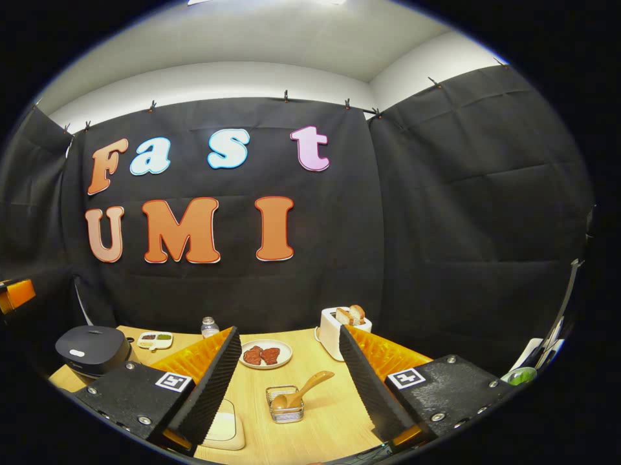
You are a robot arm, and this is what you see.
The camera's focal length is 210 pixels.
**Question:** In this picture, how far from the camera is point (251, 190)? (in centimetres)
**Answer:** Around 85.0 cm.

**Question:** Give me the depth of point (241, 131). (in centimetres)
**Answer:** Approximately 84.0 cm.

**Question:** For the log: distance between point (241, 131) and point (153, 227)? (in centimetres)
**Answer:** It's about 64.7 cm.

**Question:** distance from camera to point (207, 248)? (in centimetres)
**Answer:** The camera is 78.8 cm from point (207, 248).

